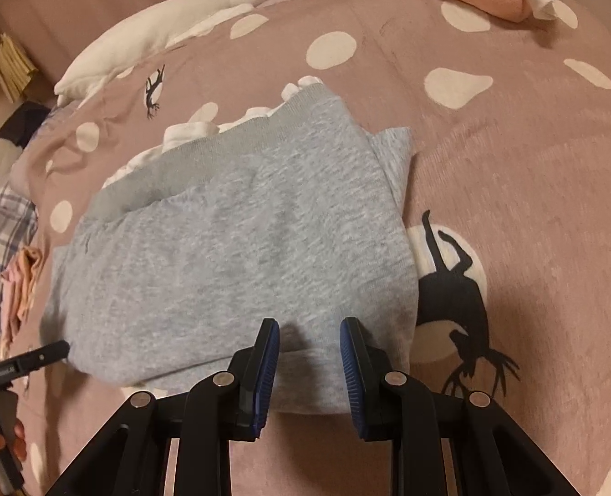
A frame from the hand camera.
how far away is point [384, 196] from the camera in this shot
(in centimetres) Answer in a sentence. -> Point [384, 196] appears at a camera distance of 13.2 centimetres.
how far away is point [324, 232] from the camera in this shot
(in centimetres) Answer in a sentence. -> Point [324, 232] appears at a camera distance of 14.0 centimetres.
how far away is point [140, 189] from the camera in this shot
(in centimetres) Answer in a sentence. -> Point [140, 189] appears at a camera distance of 22.2 centimetres.
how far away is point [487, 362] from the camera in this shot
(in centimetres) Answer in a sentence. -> Point [487, 362] appears at a camera distance of 9.2 centimetres.
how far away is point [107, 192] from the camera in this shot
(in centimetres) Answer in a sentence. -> Point [107, 192] appears at a camera distance of 24.9 centimetres.
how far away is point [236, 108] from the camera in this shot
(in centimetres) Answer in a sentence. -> Point [236, 108] appears at a camera distance of 30.0 centimetres.
